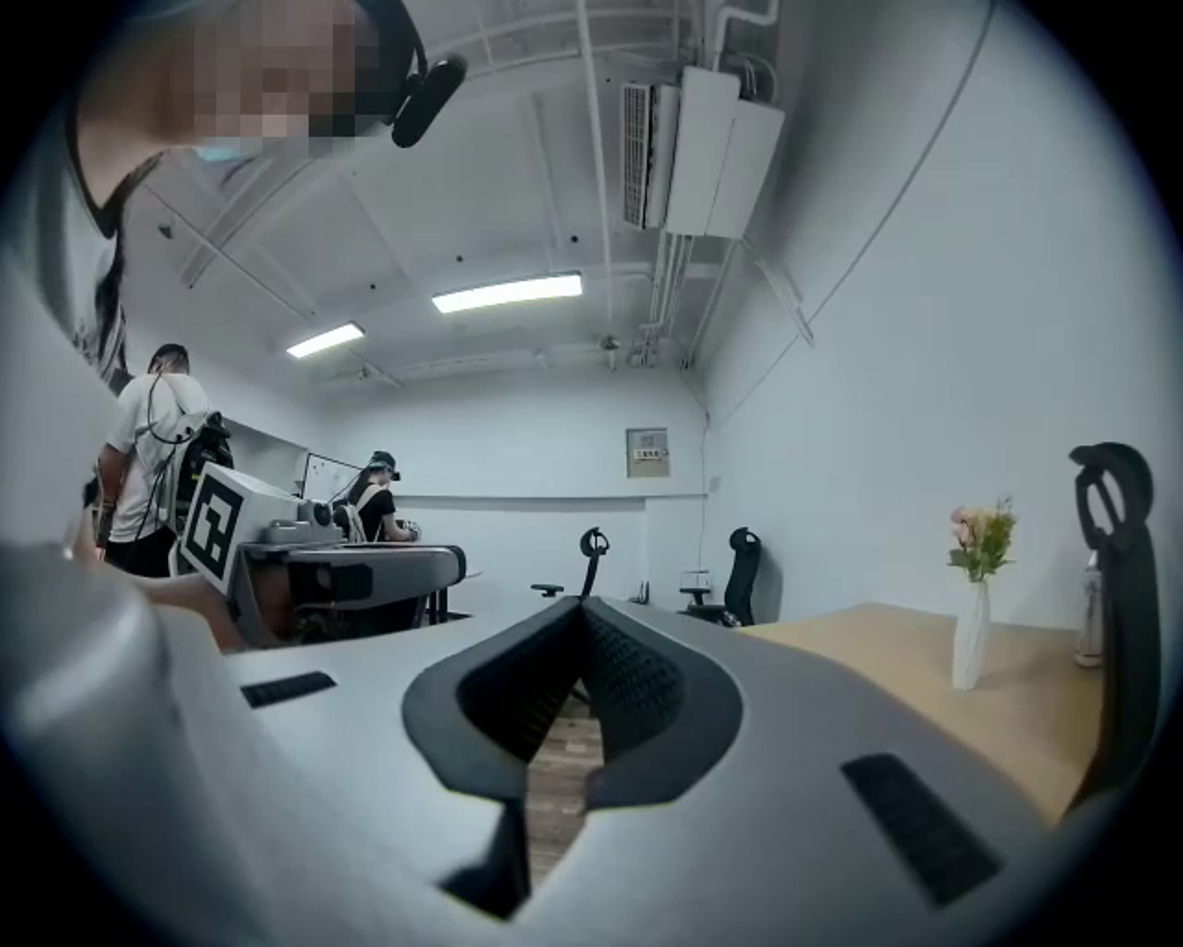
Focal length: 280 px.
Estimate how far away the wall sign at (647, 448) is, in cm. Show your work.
Real size ~ 53.9 cm
Edges: (646, 430), (649, 476)
Apparent size = sqrt((649 - 646)**2 + (476 - 430)**2) = 46 px
Distance = focal length * real size / apparent size = 280 * 53.9 / 46 = 328.1 cm
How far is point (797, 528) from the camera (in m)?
1.454
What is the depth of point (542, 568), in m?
3.009
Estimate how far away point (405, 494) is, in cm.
329.2
